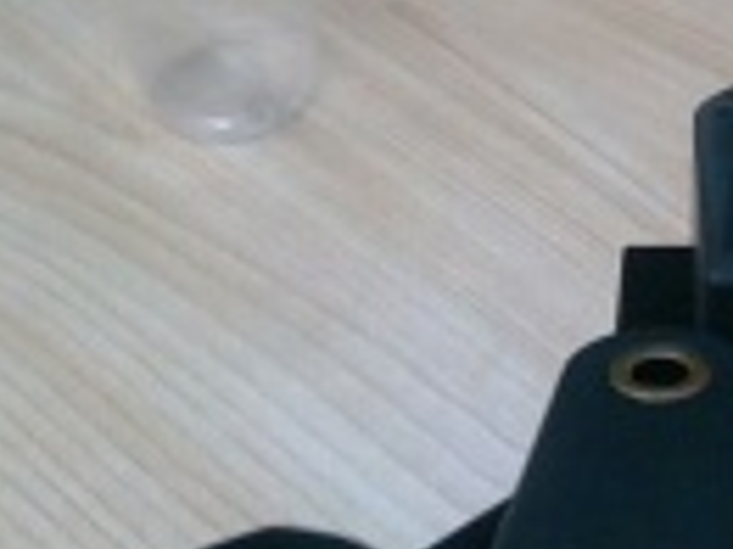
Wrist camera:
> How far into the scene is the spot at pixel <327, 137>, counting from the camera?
About 35.4 centimetres.
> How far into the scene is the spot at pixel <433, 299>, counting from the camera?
About 31.1 centimetres.
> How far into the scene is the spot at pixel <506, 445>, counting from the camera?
About 28.1 centimetres.
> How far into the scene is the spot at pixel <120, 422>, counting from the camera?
About 29.9 centimetres.
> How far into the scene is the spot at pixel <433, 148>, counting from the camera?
About 34.8 centimetres.
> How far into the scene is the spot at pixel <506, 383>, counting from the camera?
About 29.2 centimetres.
